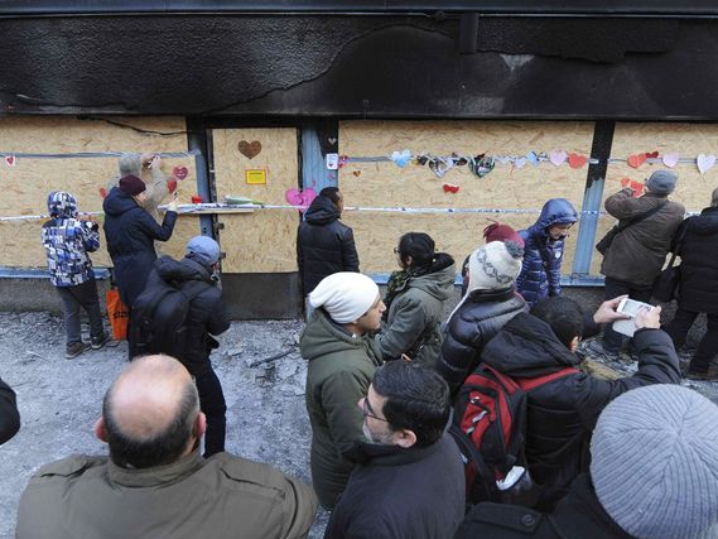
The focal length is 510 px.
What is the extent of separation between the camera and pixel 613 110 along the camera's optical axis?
589 centimetres

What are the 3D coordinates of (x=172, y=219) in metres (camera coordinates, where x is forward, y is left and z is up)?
(5.22, 1.97, 0.53)

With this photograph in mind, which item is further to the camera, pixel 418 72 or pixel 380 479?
pixel 418 72

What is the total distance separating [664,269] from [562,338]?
431cm

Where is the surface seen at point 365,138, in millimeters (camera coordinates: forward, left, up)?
(6107, -64, 1580)

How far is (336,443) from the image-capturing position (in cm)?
271

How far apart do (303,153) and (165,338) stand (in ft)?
10.9

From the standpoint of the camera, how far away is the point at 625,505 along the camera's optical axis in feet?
3.88

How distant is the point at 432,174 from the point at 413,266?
2.78 metres

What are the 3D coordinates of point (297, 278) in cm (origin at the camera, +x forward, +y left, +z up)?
(665, 82, -11)

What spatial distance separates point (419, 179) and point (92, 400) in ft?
14.3

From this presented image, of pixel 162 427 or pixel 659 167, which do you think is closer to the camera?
pixel 162 427

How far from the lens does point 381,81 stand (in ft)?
18.8

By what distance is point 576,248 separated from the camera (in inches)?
261

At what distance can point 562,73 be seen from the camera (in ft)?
18.9

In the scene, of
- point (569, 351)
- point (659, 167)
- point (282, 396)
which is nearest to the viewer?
point (569, 351)

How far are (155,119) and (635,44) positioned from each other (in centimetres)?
542

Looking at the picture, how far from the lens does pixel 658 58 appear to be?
225 inches

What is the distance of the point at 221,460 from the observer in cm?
176

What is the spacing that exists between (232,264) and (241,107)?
197 centimetres

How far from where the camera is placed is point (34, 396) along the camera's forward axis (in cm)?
488

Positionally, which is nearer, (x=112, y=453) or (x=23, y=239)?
(x=112, y=453)

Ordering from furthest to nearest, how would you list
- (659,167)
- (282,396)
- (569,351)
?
(659,167) > (282,396) > (569,351)
